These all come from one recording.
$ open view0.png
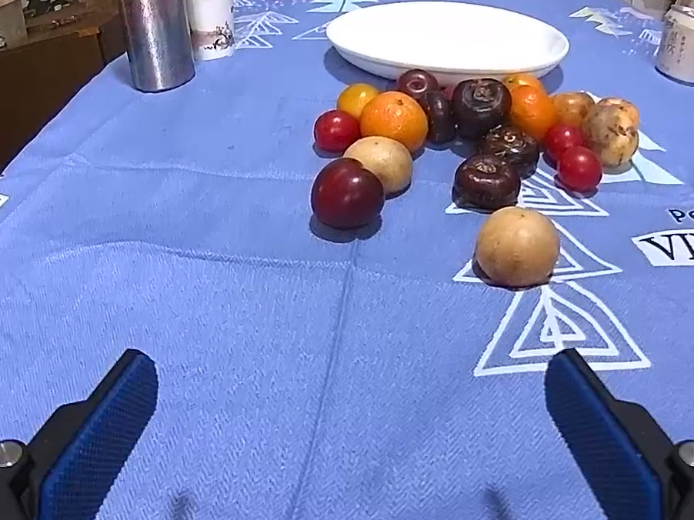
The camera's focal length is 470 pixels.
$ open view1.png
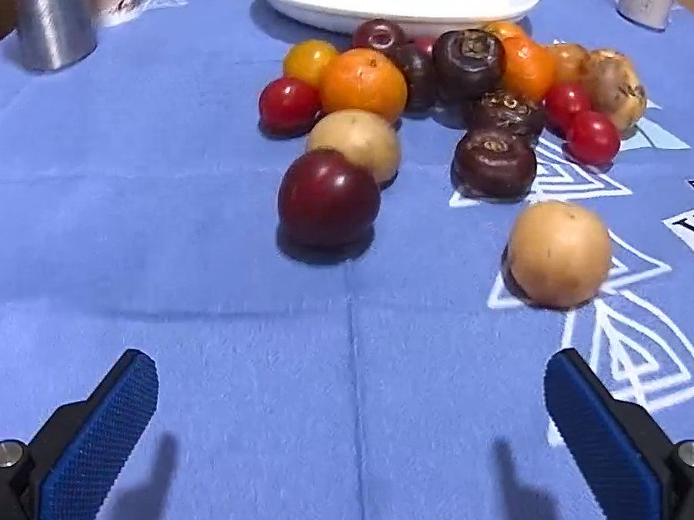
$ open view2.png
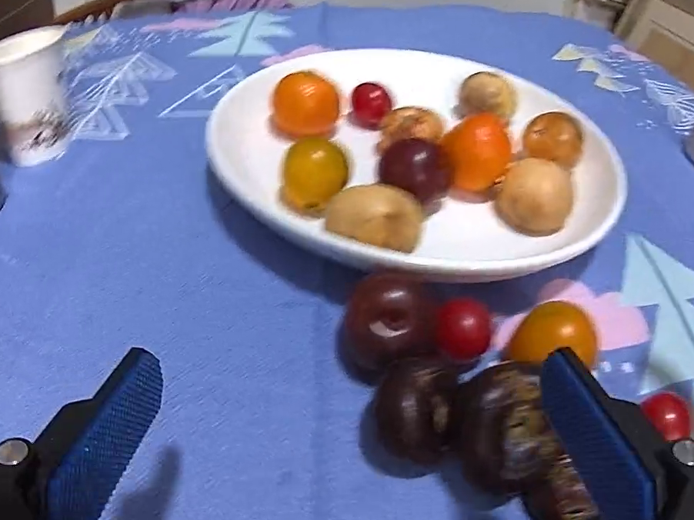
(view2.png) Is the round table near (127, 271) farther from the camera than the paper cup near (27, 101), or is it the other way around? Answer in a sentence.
It's the paper cup.
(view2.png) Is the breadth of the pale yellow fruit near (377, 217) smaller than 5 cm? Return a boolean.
true
